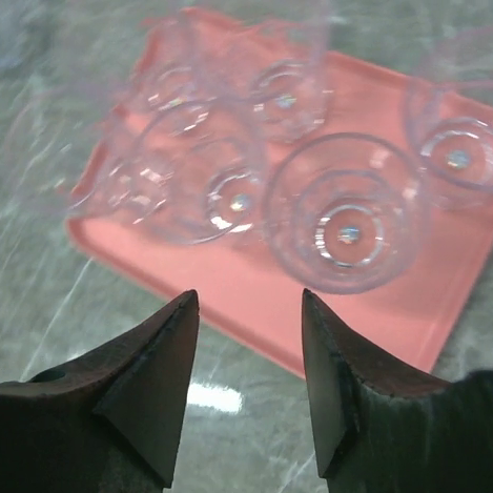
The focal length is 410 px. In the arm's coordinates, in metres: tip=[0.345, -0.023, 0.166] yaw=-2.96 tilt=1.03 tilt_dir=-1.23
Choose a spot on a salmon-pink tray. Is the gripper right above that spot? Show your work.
Salmon-pink tray: at (250, 300)
Where the gripper would land: (312, 304)
Offset right in the image ≈ -0.045 m
Offset up in the image ≈ 0.003 m
Image right, in the arm's axes = (cos(yaw), sin(yaw)) = (cos(-2.96), sin(-2.96)) = (-0.984, -0.181)
Image up, in the arm's axes = (-sin(yaw), cos(yaw)) = (0.181, -0.984)
Move = offset right · image right + offset up · image up = -0.045 · (-0.984, -0.181) + 0.003 · (0.181, -0.984) = (0.045, 0.005) m
Goal = tip + move = (0.345, -0.023) + (0.045, 0.005) = (0.390, -0.018) m
Length of the move = √(0.045² + 0.005²) = 0.045 m
Lined up (within 0.02 m)? 0.045 ≥ 0.02, so no
